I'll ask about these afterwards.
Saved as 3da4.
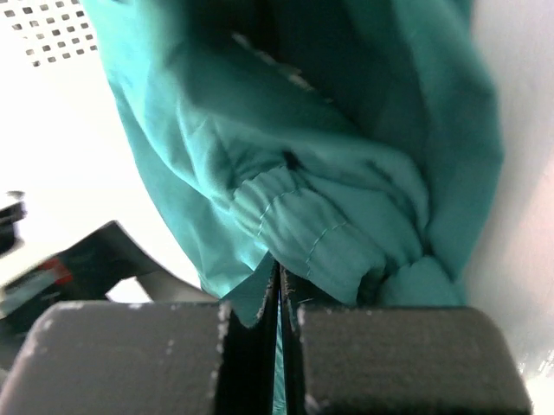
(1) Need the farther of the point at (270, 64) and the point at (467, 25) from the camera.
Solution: Of the pair the point at (270, 64) and the point at (467, 25), the one farther out is the point at (270, 64).
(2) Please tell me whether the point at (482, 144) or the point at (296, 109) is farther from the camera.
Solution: Between the point at (296, 109) and the point at (482, 144), the one that lies farther from the camera is the point at (296, 109).
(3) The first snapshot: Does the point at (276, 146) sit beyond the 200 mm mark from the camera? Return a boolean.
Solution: False
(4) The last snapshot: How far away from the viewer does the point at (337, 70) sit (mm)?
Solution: The point at (337, 70) lies at roughly 124 mm from the camera.
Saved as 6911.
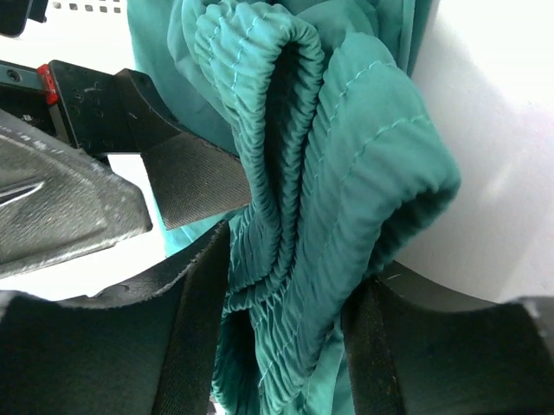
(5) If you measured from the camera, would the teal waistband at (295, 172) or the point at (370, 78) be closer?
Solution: Of the point at (370, 78) and the teal waistband at (295, 172), the one nearer the lens is the point at (370, 78).
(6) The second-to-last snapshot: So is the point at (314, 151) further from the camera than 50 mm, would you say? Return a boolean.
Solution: True
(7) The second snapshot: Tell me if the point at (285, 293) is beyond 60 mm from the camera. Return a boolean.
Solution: True
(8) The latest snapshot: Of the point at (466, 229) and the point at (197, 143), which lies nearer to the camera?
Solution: Of the point at (197, 143) and the point at (466, 229), the one nearer the lens is the point at (466, 229).
